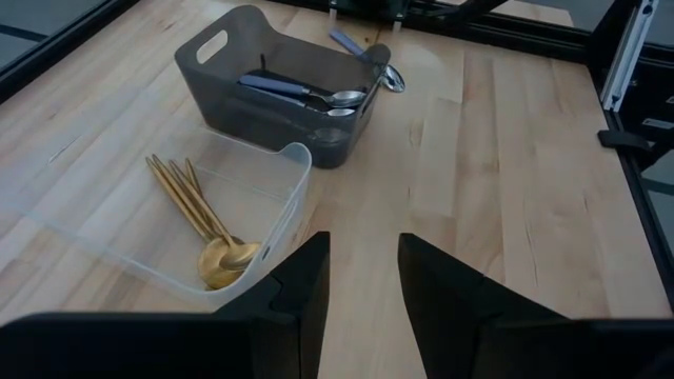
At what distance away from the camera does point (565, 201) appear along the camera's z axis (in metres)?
0.364

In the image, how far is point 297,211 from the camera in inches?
12.76

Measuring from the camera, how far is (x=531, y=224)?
34.2 cm

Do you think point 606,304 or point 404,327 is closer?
point 404,327

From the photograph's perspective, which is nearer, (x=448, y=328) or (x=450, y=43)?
(x=448, y=328)

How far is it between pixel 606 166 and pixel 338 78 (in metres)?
0.338

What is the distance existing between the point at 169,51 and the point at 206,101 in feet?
0.587

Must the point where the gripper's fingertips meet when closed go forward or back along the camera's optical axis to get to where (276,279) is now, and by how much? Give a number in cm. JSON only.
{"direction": "back", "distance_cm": 3.8}

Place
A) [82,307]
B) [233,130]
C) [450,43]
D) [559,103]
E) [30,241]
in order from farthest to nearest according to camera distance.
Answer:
[450,43]
[559,103]
[233,130]
[30,241]
[82,307]

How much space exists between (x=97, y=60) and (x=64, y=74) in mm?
42

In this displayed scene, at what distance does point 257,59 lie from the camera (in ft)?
1.469

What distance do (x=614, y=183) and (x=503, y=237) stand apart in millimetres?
174

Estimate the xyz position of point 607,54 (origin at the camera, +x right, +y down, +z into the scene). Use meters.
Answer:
(0.397, -0.205, 0.500)

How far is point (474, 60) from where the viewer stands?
51.6 cm

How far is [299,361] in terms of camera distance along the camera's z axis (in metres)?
0.061

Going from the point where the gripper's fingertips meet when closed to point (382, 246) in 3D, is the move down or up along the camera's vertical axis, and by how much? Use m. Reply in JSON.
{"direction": "down", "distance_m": 0.031}

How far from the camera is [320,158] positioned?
352 mm

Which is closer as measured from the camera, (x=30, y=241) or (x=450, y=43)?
(x=30, y=241)

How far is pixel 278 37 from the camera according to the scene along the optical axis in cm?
42.7

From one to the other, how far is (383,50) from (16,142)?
1.310 feet

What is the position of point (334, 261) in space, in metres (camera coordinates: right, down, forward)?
(-0.004, 0.061, 0.300)

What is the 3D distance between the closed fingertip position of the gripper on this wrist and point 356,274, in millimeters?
192

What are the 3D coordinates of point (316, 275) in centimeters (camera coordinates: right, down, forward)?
(-0.5, 1.8, 7.5)

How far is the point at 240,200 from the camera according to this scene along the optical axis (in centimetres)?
32.9

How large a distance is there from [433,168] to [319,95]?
16.6 cm

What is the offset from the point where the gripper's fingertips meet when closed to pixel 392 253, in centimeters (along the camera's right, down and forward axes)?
(3.8, 3.6, 20.0)

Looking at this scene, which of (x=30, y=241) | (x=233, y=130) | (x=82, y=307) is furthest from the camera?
(x=233, y=130)
